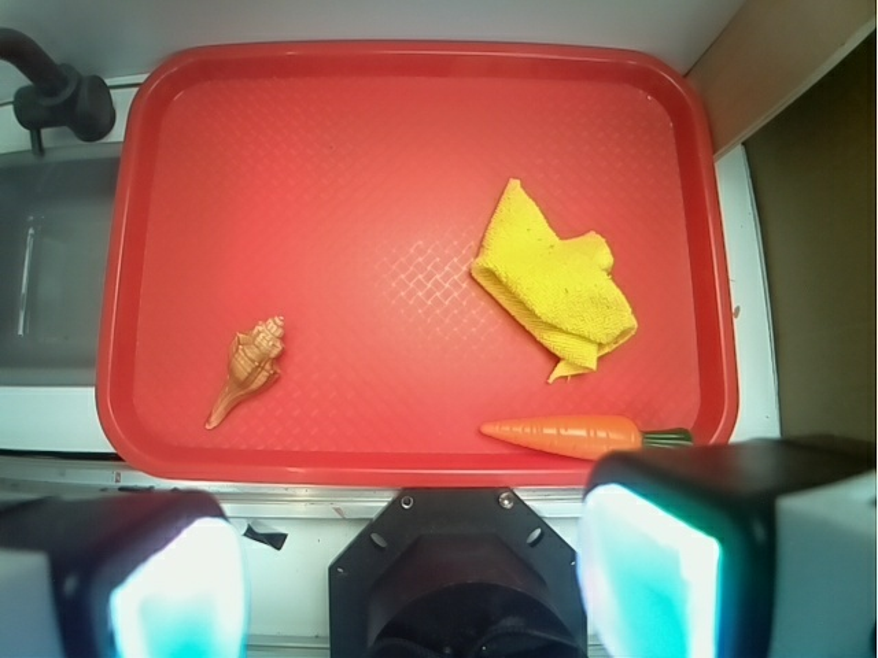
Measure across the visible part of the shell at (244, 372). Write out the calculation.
Physical size: about 2.8 cm
Edges: (228, 367), (271, 381)
Apparent size = sqrt((271 - 228)^2 + (381 - 367)^2) = 45 px
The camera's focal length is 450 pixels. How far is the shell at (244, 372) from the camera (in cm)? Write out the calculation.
Depth = focal length * physical size / apparent size = 450 * 2.8 / 45 = 28.0 cm
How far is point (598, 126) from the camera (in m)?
0.33
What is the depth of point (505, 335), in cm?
31.4
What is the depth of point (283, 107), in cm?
33.0
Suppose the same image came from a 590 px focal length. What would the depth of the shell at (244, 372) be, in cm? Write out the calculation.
Depth = focal length * physical size / apparent size = 590 * 2.8 / 45 = 36.7 cm
